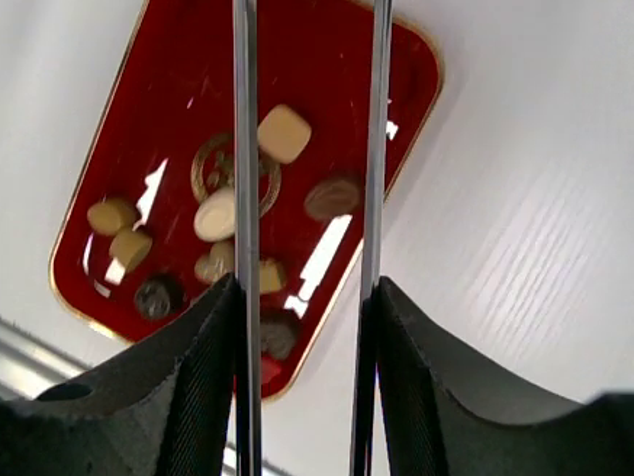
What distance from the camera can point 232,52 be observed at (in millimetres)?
321

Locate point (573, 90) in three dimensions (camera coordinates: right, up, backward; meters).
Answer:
(0.138, 0.079, -0.301)

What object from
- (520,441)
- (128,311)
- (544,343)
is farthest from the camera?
(128,311)

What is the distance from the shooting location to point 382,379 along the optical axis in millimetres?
120

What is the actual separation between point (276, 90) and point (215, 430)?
0.823ft

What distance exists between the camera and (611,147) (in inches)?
11.96

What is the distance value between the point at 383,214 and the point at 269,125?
8.3cm

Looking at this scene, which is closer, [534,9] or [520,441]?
[520,441]

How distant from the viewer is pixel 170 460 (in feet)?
0.234

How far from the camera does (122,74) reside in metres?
0.317

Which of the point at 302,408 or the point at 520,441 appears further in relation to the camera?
the point at 302,408

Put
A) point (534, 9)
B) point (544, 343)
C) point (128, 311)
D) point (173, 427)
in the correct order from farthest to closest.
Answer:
point (128, 311), point (544, 343), point (534, 9), point (173, 427)

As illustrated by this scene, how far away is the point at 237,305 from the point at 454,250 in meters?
0.225

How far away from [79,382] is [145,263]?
0.945ft

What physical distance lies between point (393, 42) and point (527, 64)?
0.238ft

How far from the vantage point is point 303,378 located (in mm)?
359

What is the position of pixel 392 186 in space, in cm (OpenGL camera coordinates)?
(4.2, 2.9, -31.7)

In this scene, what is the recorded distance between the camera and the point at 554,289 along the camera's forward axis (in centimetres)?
32.4

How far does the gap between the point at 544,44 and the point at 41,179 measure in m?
0.310

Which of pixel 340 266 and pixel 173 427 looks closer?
pixel 173 427

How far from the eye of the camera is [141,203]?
349 mm

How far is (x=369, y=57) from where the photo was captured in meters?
0.310

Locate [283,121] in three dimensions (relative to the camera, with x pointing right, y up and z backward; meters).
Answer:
(-0.019, 0.065, -0.315)
